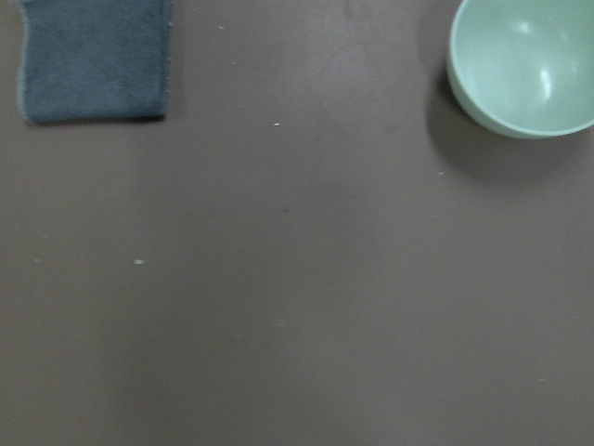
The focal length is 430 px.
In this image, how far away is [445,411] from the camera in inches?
13.24

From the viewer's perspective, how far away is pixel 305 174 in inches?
14.22

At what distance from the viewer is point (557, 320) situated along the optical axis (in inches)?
13.51

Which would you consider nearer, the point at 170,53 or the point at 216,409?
the point at 216,409

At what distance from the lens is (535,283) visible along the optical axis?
347mm

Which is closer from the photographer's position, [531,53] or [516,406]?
[516,406]

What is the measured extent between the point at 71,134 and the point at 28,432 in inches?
9.71

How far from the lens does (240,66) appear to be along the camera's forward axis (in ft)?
1.23

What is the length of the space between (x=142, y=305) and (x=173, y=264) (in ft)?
0.14

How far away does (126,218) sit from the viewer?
14.17 inches

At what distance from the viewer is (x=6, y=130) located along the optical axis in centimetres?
37.1

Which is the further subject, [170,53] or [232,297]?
[170,53]

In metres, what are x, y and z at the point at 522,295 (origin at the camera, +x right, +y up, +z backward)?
(0.181, -0.060, -0.346)

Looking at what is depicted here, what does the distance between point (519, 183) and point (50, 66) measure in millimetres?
409

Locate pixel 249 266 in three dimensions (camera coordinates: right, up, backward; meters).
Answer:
(-0.040, -0.037, -0.354)

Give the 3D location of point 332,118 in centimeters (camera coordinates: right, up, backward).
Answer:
(2.9, 8.8, -36.6)

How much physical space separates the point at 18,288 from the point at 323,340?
0.839 ft

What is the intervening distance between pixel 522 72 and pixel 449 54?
0.294ft

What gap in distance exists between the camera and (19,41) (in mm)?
381

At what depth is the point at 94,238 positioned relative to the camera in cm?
35.8

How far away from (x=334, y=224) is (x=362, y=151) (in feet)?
0.22
